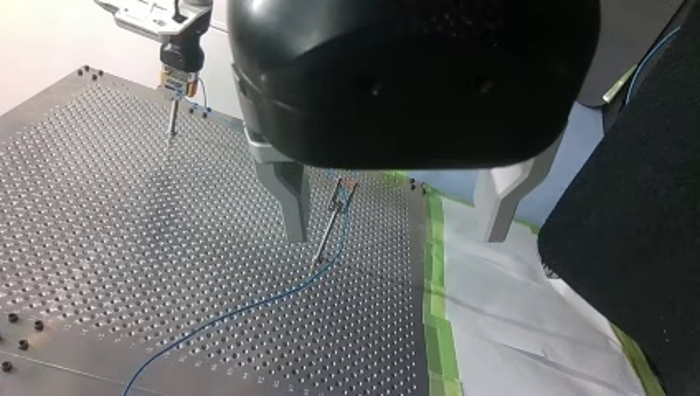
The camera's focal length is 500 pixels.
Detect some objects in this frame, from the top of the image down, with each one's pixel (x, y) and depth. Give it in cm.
1. black fabric: [624, 235]; 101.2 cm
2. white paper sheet: [514, 332]; 89.7 cm
3. green tape: [439, 339]; 80.8 cm
4. green tape: [634, 355]; 96.7 cm

